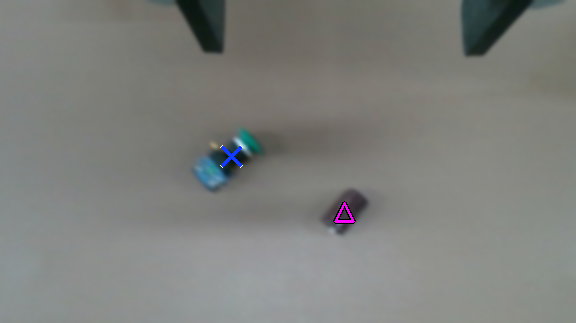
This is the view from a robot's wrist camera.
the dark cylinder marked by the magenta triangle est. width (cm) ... 3.2
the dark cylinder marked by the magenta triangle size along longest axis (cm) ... 5.5
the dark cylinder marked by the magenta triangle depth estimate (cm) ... 47.0
